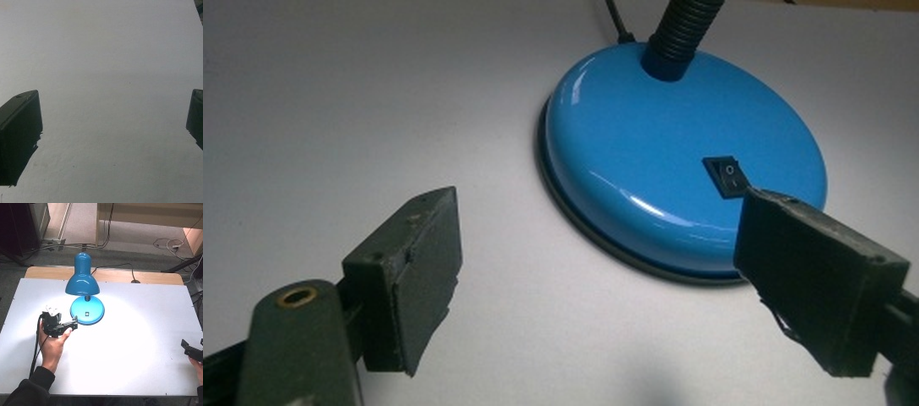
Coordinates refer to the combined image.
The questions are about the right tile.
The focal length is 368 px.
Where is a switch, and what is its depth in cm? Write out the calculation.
Pixel: (727, 177)
Opposite edges: (719, 158), (738, 196)
Apparent size = sqrt((738 - 719)^2 + (196 - 158)^2) = 42 px
True size ≈ 1.8 cm
Depth = focal length * true size / apparent size = 368 * 1.8 / 42 = 15.8 cm
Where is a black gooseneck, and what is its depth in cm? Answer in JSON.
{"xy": [681, 31], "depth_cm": 16.8}
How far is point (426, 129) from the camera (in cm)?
17.7
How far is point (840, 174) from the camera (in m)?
0.207
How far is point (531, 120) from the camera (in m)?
0.192
